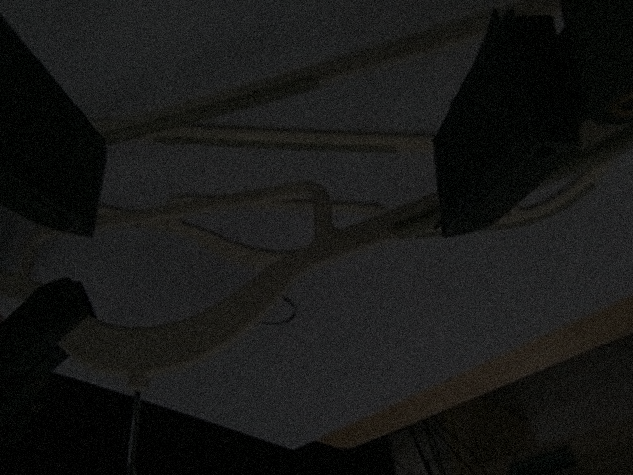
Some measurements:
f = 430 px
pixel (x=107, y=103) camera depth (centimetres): 24.9
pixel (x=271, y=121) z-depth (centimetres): 25.7
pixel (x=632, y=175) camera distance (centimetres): 27.9
